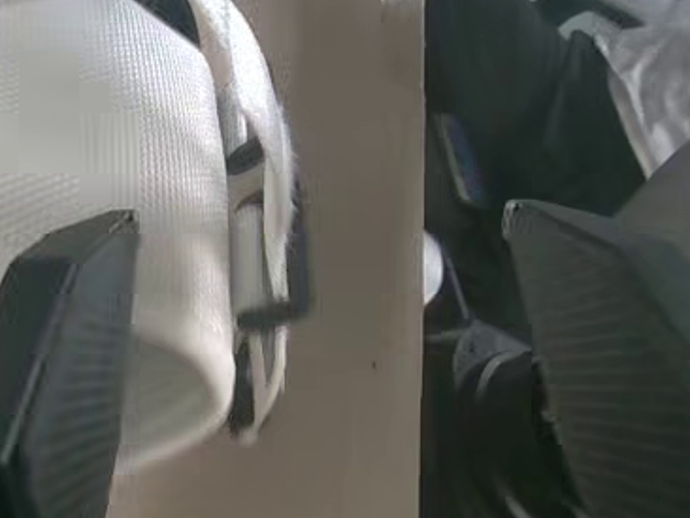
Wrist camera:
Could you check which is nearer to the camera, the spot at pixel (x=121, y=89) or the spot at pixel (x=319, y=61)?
The spot at pixel (x=121, y=89).
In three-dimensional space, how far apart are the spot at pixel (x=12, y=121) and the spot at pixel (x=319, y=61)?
Approximately 18.1 centimetres.
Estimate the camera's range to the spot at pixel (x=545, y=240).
Approximately 9.8 centimetres.
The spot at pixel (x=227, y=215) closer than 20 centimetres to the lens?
Yes.
